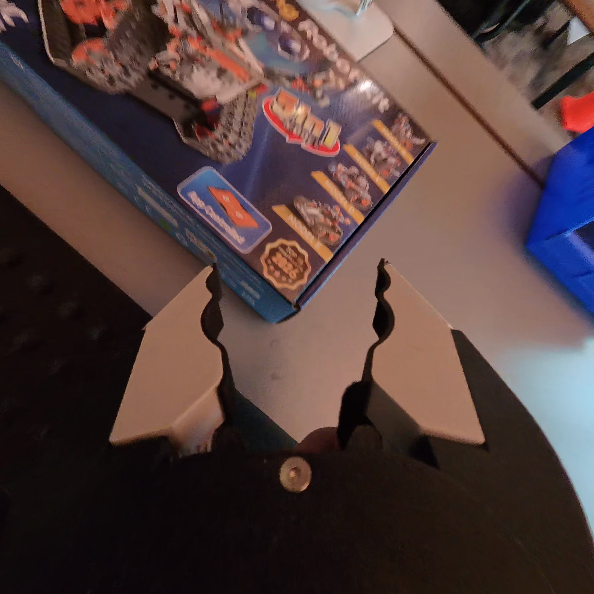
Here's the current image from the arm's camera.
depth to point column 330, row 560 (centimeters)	4.1
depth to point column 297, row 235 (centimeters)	16.9
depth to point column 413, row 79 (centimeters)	36.5
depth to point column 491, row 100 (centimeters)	42.6
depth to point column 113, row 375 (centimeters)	7.3
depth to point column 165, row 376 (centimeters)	7.3
